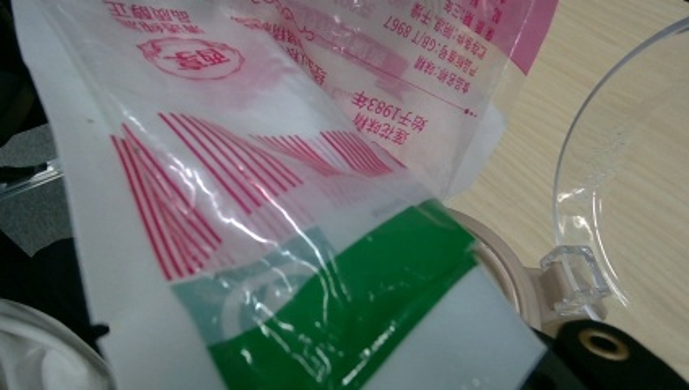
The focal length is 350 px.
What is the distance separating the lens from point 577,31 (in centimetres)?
35.2

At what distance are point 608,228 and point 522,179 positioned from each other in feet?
0.198

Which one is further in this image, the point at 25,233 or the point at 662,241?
the point at 25,233

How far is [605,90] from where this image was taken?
0.301 metres

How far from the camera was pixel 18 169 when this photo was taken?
1.198 metres

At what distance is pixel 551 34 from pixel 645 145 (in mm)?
155

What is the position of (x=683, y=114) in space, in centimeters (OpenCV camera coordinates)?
(26.8, -6.3, 27.7)

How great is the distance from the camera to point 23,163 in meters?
1.235

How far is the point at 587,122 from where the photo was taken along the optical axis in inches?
11.06

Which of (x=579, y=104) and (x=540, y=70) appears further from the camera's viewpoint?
(x=540, y=70)

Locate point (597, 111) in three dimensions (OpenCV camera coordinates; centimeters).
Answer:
(20.7, -6.8, 28.7)

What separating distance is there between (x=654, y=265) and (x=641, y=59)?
21.7 cm

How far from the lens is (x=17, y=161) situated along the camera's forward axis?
48.86 inches

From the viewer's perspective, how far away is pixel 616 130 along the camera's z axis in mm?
274

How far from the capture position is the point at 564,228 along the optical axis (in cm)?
23.0

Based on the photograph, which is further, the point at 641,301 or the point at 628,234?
the point at 628,234

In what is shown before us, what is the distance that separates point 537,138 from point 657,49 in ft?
0.570
